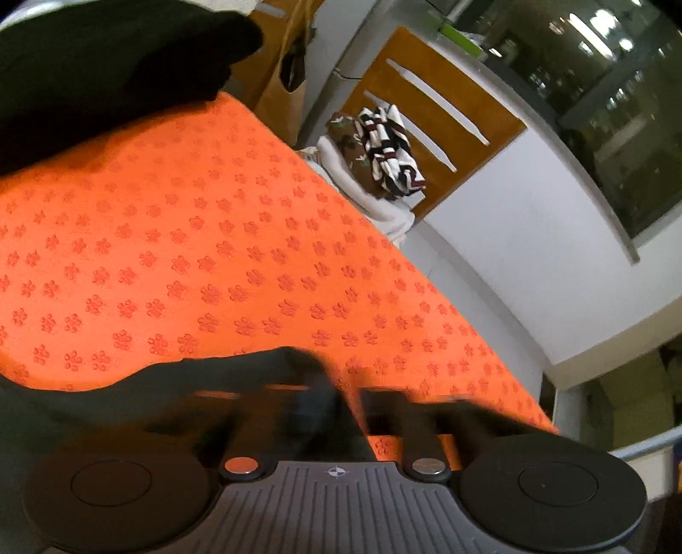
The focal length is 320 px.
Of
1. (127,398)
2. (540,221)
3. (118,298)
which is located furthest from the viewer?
(540,221)

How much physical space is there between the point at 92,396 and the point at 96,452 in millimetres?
84

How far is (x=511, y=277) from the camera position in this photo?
1534 mm

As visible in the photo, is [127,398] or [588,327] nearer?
[127,398]

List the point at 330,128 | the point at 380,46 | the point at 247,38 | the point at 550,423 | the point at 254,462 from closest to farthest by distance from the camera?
1. the point at 254,462
2. the point at 247,38
3. the point at 550,423
4. the point at 330,128
5. the point at 380,46

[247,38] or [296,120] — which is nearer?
[247,38]

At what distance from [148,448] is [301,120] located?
114.6cm

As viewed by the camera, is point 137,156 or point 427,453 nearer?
point 427,453

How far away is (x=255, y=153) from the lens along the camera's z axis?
25.9cm

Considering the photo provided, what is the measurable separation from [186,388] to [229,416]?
0.061m

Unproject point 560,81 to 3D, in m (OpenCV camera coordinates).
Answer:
(0.982, -0.947, 0.894)

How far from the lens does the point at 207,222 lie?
20.4 centimetres

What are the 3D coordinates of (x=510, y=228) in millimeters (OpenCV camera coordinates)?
(856, -338, 1390)

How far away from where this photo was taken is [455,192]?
1438 millimetres

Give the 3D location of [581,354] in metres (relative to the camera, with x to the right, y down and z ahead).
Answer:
(1.489, 0.350, 1.506)

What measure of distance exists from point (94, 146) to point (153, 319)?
0.164 metres

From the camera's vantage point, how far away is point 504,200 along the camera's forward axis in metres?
1.327

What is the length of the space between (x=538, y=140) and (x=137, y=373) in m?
1.540

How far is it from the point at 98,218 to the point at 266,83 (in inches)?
26.05

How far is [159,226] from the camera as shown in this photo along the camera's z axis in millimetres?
184

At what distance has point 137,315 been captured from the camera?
154 millimetres

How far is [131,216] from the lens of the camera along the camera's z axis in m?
0.177

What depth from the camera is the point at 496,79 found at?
1011 mm
